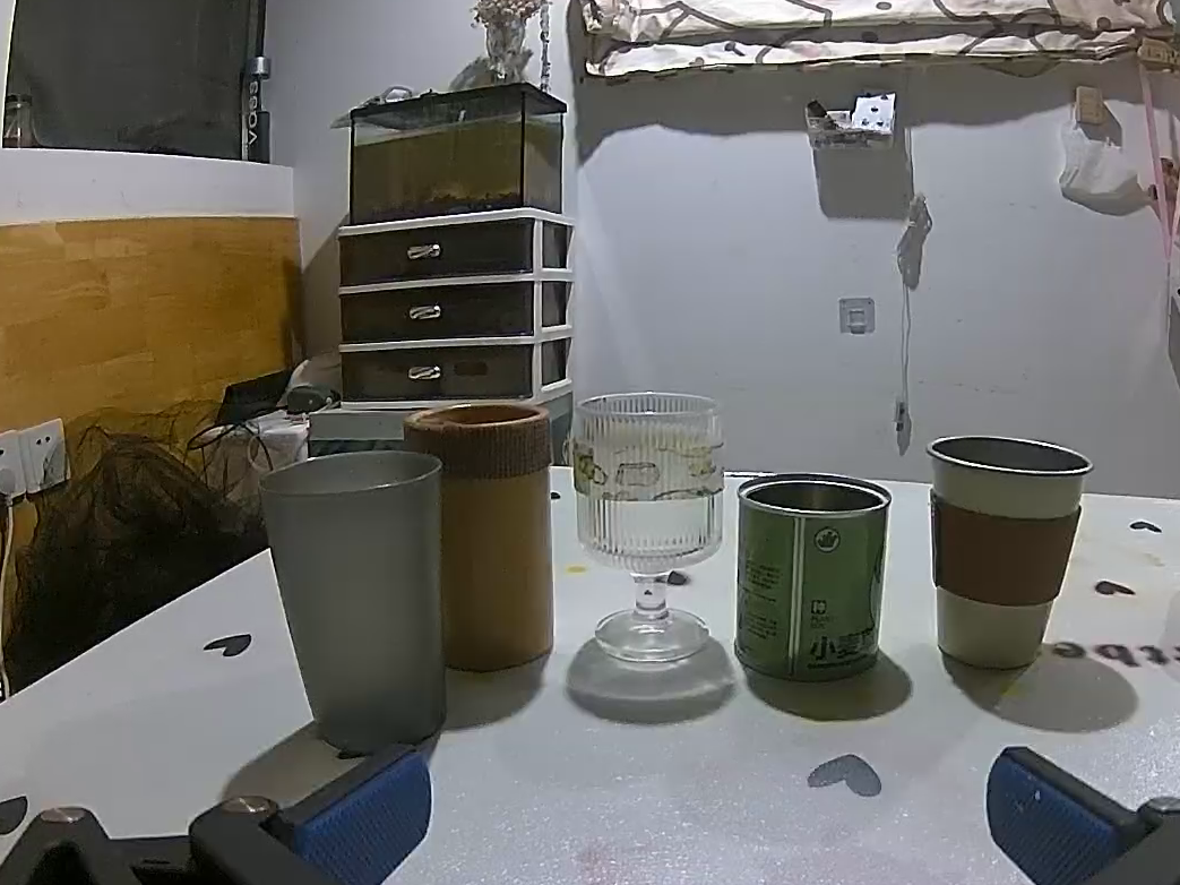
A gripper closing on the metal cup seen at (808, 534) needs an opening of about 67 mm.
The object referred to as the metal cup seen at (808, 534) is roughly 101 mm long.
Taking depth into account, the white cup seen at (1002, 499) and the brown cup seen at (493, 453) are 230 mm apart.
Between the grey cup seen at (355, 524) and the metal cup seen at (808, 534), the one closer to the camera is the grey cup.
